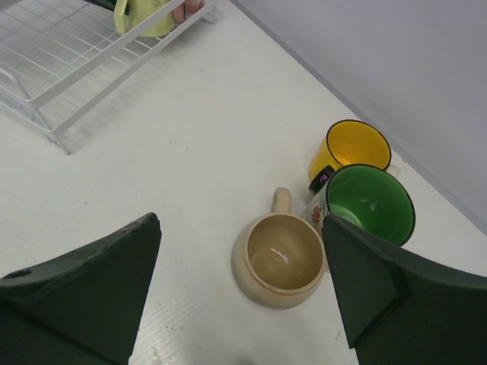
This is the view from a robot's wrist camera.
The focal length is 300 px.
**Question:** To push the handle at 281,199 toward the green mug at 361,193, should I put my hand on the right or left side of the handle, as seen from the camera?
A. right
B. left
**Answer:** B

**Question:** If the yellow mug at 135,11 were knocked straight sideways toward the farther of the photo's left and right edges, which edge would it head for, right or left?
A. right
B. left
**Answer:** A

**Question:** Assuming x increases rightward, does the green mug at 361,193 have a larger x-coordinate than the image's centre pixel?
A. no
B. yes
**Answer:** B

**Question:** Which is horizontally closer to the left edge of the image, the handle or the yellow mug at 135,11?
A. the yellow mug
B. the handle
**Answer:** A

